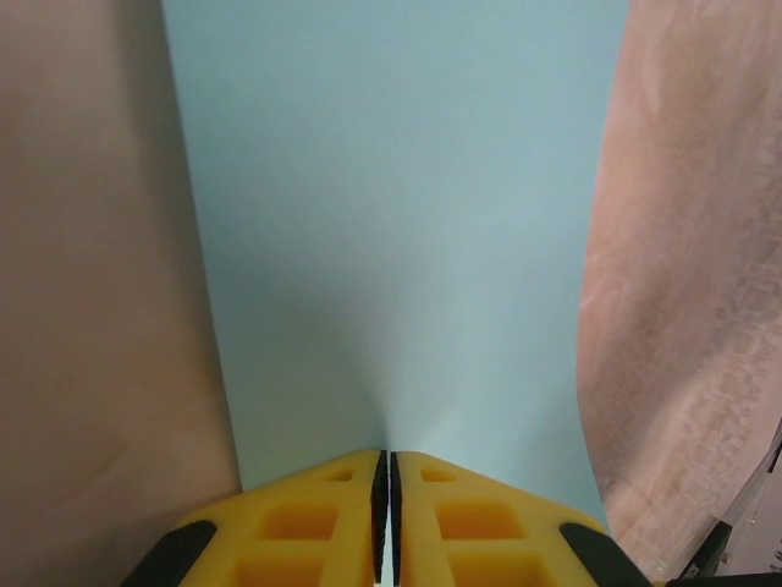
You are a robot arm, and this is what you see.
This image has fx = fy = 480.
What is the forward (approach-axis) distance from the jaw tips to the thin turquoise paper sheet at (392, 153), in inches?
The thin turquoise paper sheet at (392, 153): 0.3 inches.

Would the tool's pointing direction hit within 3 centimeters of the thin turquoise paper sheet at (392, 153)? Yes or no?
No.

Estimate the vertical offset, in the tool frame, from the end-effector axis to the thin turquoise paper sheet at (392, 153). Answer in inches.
You'd move 2.3 inches up.

